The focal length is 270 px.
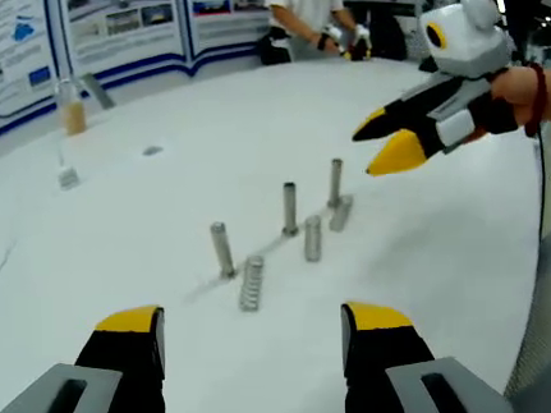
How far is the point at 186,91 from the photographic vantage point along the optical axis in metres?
0.897

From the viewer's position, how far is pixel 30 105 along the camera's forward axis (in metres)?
1.254

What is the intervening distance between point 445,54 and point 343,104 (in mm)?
482

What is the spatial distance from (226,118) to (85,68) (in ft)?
5.671

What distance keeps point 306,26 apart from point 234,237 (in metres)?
1.342

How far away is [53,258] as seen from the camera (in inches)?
9.66

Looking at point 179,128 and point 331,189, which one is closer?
point 331,189

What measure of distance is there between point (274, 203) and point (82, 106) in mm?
696

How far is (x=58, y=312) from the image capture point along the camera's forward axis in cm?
18.9

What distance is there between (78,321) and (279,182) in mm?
292

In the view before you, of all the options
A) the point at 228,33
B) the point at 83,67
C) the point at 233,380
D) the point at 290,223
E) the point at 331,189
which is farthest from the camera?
the point at 228,33

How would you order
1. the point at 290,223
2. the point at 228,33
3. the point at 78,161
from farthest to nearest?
the point at 228,33 → the point at 78,161 → the point at 290,223

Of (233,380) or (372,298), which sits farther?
(372,298)

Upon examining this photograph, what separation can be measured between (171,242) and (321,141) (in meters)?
0.309

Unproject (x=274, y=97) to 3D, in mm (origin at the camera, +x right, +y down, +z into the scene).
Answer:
(0, -303, 718)

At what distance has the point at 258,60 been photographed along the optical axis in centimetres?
245.4

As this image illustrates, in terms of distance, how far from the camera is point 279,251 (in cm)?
26.4

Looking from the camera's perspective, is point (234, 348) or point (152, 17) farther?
point (152, 17)

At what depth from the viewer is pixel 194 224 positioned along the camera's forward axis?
0.300 meters

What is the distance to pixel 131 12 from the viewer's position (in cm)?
144.3

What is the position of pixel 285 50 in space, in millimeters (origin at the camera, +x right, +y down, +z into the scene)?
(76, -875, 1353)

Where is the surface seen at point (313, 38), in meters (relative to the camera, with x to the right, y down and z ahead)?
(0.220, -0.856, 1.204)

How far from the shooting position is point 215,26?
1.965 m
